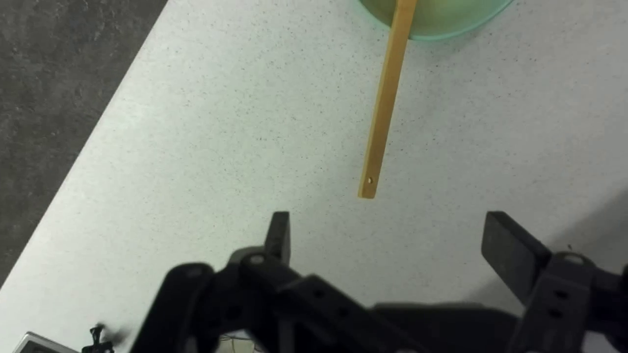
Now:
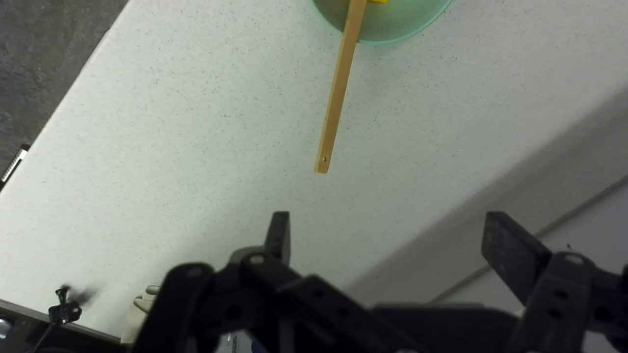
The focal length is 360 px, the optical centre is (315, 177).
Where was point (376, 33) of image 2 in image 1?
[433, 28]
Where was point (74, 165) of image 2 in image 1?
[107, 195]
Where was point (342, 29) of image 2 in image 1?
[390, 25]
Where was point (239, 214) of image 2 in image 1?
hidden
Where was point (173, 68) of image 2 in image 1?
[205, 88]
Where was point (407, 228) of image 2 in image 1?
[479, 271]
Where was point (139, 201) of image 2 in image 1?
[172, 235]
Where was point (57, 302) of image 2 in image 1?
[91, 341]
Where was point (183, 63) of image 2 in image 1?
[214, 81]
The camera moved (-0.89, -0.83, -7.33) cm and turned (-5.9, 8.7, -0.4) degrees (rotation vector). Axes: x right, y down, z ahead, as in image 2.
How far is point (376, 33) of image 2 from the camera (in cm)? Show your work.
Match in image 1: (433, 28)
Lens distortion: small
With the camera's turn undone = (433, 28) rotated by (5.9, -8.7, 0.4) degrees = (380, -10)
Disparity in y = -10 − 33 = -43 px
Pixels from centre = -10 − 177 = -187 px
Depth = (focal length × move down − pixels from centre × move ahead) / disparity = (360 × (-0.83) − (-187) × (-7.33)) / (-43) = (-298.8 − 1370.71) / (-43) = -1669.51 / (-43) = 38.8 cm
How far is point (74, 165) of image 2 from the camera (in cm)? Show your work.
Match in image 1: (107, 195)
Lens distortion: small
With the camera's turn undone = (107, 195) rotated by (5.9, -8.7, 0.4) degrees = (26, 156)
Disparity in x = 26 − 74 = -48 px
Pixels from centre = 26 − 315 = -289 px
Depth = (focal length × move right − pixels from centre × move ahead) / disparity = (360 × (-0.89) − (-289) × (-7.33)) / (-48) = (-320.4 − 2118.37) / (-48) = -2438.77 / (-48) = 50.8 cm
